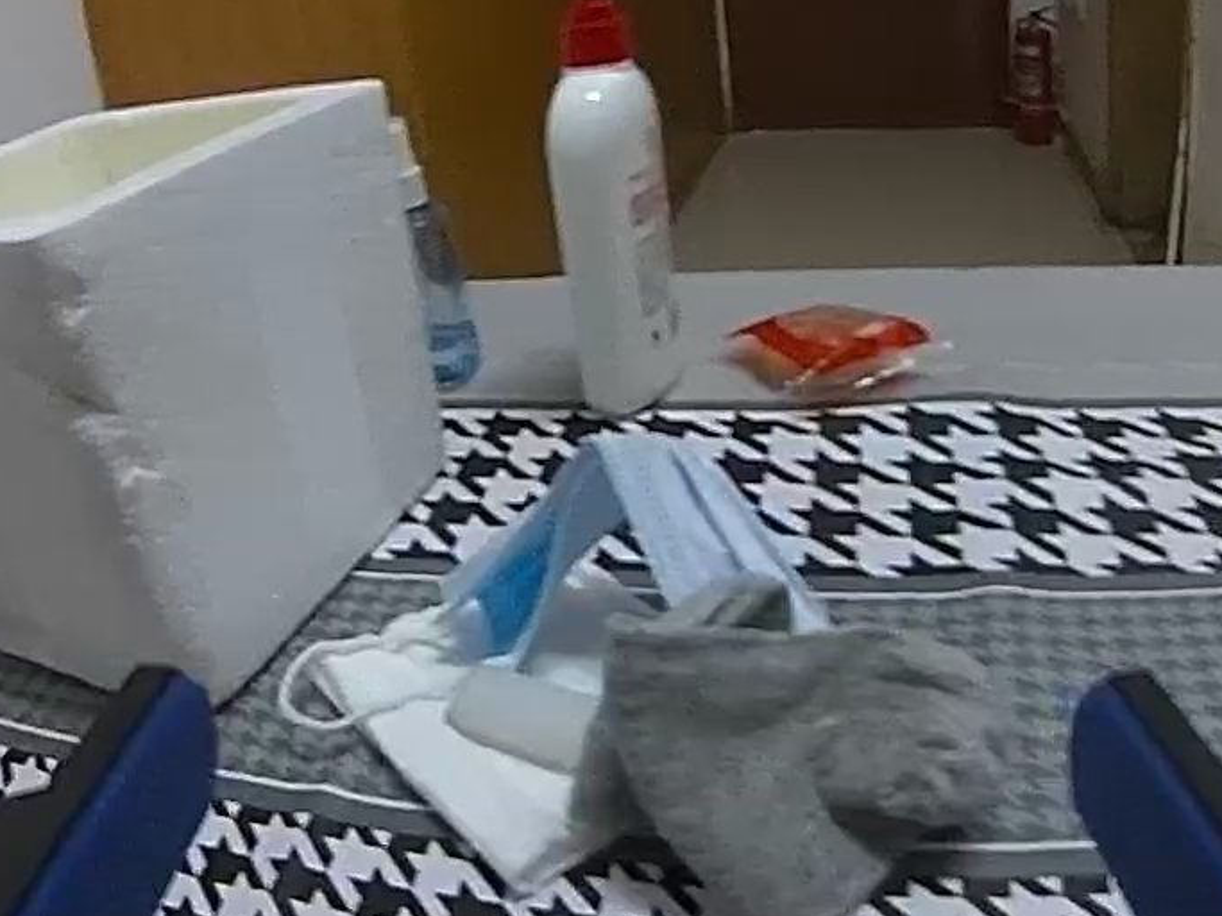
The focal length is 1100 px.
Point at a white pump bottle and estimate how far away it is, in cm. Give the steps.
Pixel: (614, 228)
Endpoints: (549, 181), (664, 167)
Span in the image = sqrt((664 - 549)**2 + (181 - 167)**2) = 116 px
True span ~ 4.9 cm
Distance from the camera = focal length * true span / span in the image = 1100 * 4.9 / 116 = 46.5 cm
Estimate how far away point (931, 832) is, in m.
0.249
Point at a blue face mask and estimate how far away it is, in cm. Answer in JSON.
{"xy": [718, 530], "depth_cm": 30.5}
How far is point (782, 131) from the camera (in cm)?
396.9
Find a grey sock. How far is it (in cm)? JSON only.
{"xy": [780, 761], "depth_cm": 23.6}
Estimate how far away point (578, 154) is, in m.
0.424
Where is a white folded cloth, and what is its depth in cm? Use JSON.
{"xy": [458, 743], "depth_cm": 28.9}
